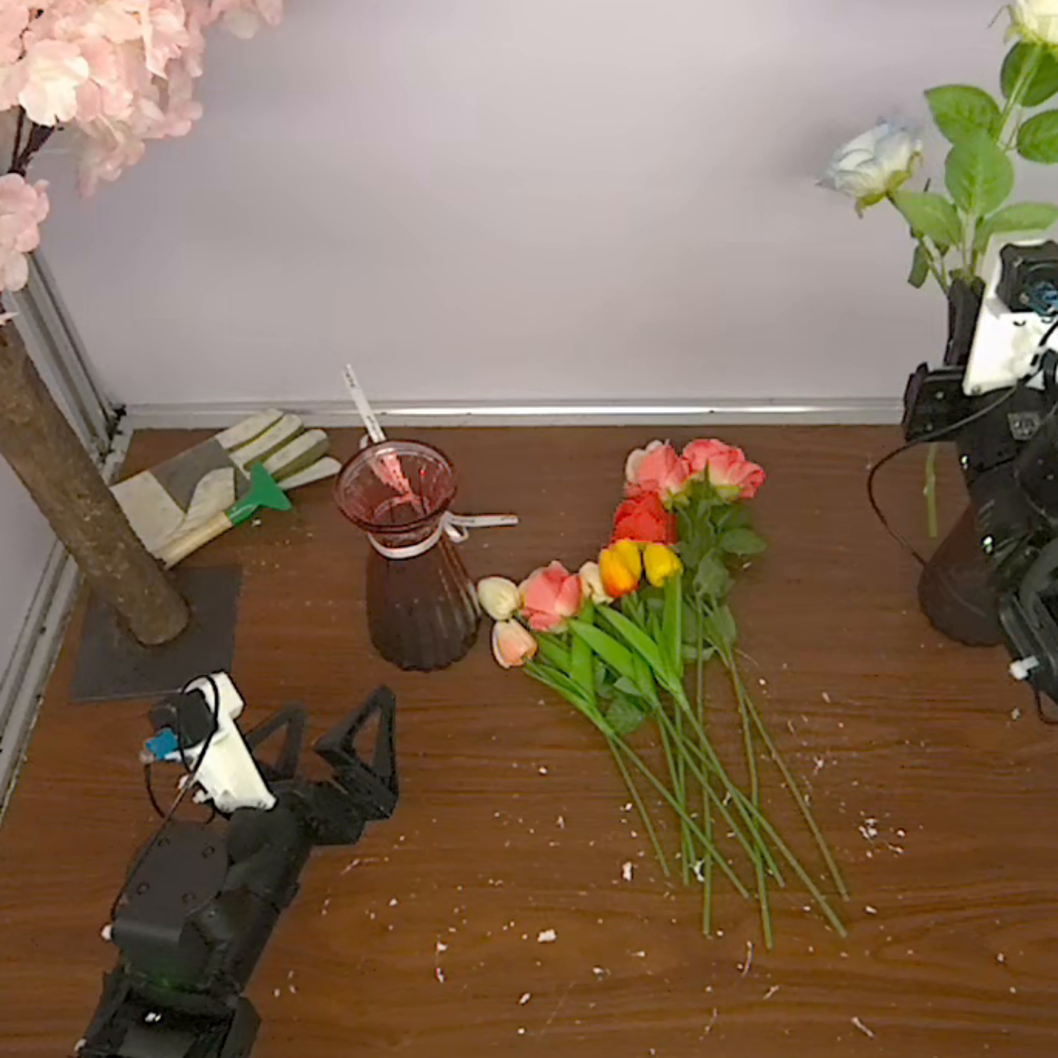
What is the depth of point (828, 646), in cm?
105.5
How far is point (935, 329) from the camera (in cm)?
87.4
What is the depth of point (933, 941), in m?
0.870
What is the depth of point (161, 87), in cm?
53.3
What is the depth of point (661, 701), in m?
0.980
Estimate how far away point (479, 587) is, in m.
1.051
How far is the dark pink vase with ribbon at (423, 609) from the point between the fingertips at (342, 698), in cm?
16.8
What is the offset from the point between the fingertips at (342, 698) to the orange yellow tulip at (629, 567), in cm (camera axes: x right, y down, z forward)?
22.1, -8.3, 24.2
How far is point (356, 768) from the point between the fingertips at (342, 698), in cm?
10.0
